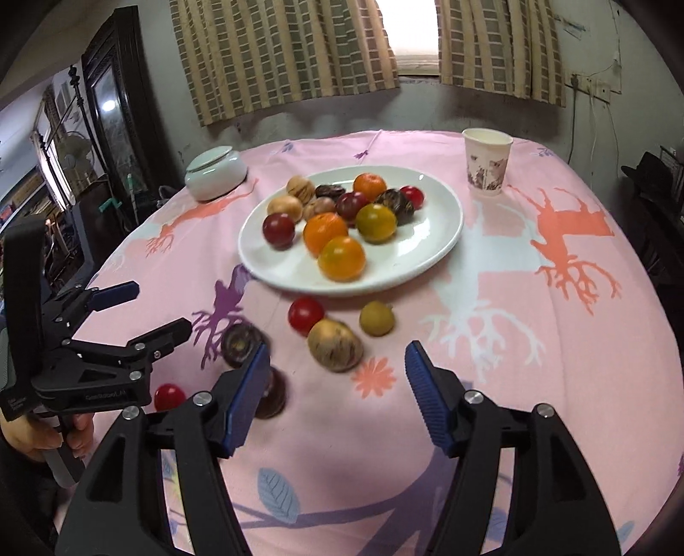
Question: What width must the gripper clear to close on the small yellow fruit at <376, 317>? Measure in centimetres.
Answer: Best guess: 2.8 centimetres.

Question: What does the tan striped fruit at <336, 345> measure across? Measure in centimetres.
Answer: roughly 4.1 centimetres

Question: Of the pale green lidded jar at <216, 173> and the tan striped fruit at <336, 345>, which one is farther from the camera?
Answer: the pale green lidded jar

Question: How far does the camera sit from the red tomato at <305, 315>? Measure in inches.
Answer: Somewhere near 8.0 inches.

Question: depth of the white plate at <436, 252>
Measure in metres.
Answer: 0.209 metres, roughly.

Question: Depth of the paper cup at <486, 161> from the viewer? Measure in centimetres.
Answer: That's 27.6 centimetres.

